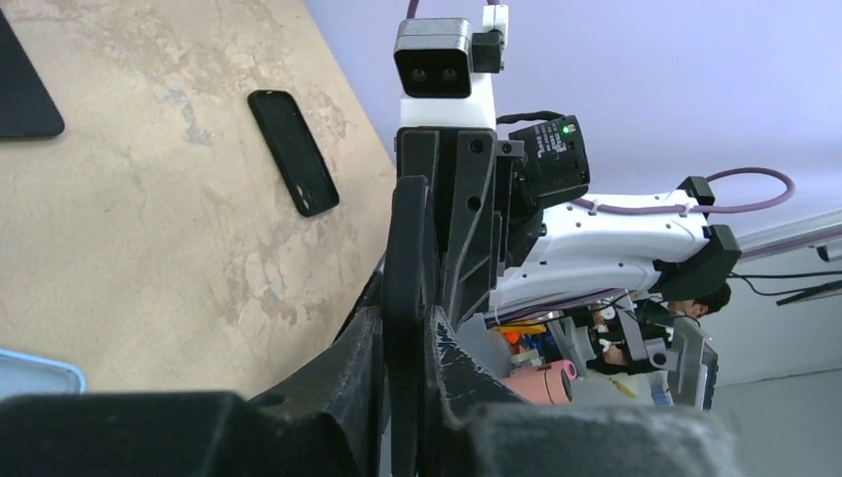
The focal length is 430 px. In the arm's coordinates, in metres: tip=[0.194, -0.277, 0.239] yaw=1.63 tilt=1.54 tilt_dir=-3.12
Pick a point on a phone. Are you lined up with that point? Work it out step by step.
Phone: at (296, 154)
Spot straight below the gripper: (67, 422)
Gap right in the picture ≈ 0.085 m
Gap up in the picture ≈ 0.325 m
Picture right, in the arm's axes = (cos(yaw), sin(yaw)) = (cos(1.63), sin(1.63)) = (-0.059, 0.998)
Picture up, in the arm's axes = (-sin(yaw), cos(yaw)) = (-0.998, -0.059)
Move = gap right × picture right + gap up × picture up = 0.085 × (-0.059, 0.998) + 0.325 × (-0.998, -0.059) = (-0.329, 0.066) m
Target = tip + move = (0.194, -0.277) + (-0.329, 0.066) = (-0.135, -0.211) m
Length of the move = √((-0.329)² + 0.066²) = 0.336 m
Lined up (within 0.02 m)? 0.336 ≥ 0.02, so no
